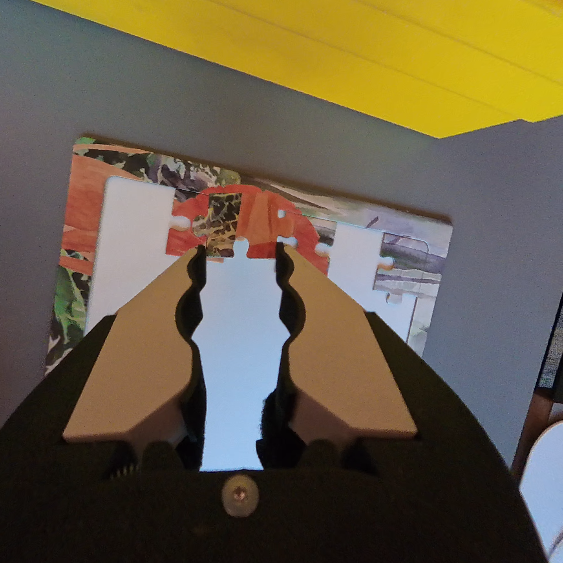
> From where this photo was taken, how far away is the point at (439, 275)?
8.3 inches
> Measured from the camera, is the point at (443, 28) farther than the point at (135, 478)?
Yep
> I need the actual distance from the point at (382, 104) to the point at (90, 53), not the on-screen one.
5.6 inches
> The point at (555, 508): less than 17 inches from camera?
Yep
